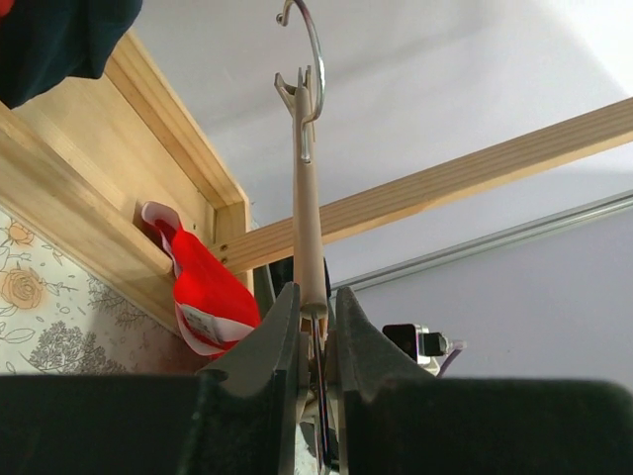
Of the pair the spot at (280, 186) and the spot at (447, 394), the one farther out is the spot at (280, 186).
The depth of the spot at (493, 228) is 99 centimeters.
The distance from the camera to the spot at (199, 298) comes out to 37 centimeters.
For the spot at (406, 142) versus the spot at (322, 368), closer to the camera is the spot at (322, 368).
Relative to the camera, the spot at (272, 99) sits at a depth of 64 centimeters.
